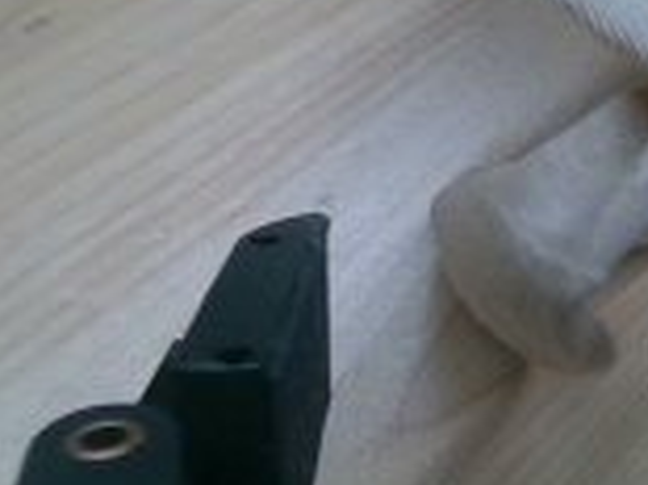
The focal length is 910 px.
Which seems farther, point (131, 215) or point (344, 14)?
point (344, 14)

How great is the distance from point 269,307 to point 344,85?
98mm

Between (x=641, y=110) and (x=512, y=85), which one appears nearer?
(x=641, y=110)

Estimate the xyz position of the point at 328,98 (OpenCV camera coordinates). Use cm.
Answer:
(0.1, -2.7, 17.3)

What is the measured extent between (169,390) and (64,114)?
0.107m

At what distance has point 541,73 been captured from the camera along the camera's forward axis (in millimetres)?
176

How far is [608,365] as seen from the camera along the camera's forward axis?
13.6 cm

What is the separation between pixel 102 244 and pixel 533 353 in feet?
0.239

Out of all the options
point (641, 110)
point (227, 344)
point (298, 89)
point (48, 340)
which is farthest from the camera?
point (298, 89)

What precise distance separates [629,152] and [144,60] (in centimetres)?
9.9

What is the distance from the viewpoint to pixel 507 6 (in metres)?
0.186

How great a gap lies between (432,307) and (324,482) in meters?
0.034

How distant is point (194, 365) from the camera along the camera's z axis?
0.247 feet

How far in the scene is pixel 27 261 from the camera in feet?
0.504

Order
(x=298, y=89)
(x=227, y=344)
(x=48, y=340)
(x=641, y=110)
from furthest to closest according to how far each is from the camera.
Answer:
(x=298, y=89)
(x=48, y=340)
(x=641, y=110)
(x=227, y=344)

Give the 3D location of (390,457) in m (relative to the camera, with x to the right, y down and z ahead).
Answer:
(0.010, 0.032, 0.134)

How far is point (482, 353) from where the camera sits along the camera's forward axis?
14.3 cm

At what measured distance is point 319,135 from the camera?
16.8 cm

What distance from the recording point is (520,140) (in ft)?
0.547

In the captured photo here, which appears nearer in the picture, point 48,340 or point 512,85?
point 48,340

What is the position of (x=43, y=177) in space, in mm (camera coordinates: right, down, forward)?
(-48, -11, 163)

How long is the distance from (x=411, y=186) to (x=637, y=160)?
53mm

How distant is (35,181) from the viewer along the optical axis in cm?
16.3
